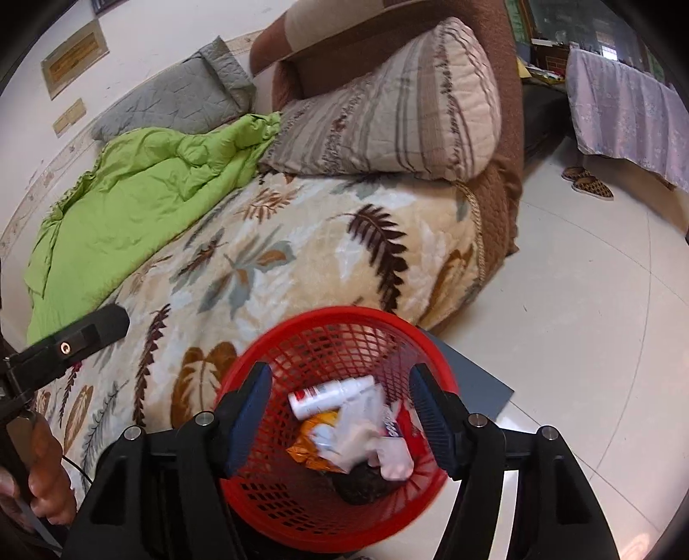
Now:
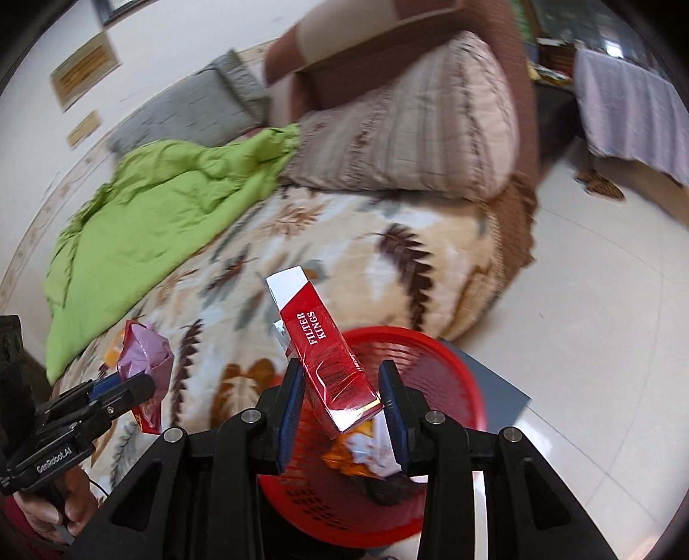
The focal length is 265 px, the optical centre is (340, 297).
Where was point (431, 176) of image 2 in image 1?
[408, 155]
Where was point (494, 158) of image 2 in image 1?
[474, 137]
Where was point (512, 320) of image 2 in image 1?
[494, 313]
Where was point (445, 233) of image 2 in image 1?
[421, 214]
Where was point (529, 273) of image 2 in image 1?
[512, 264]
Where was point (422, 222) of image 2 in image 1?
[397, 202]
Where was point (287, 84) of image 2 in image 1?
[271, 73]
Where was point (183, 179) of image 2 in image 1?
[163, 166]
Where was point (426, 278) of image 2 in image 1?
[400, 260]
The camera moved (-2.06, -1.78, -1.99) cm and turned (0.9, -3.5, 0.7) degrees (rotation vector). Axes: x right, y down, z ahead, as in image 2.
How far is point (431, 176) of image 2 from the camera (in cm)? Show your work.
Match in image 1: (408, 155)
Lens distortion: too large to triangulate
Estimated depth: about 33.9 cm
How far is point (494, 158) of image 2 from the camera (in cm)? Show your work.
Match in image 1: (474, 137)
Lens distortion: too large to triangulate
Estimated depth: about 28.9 cm
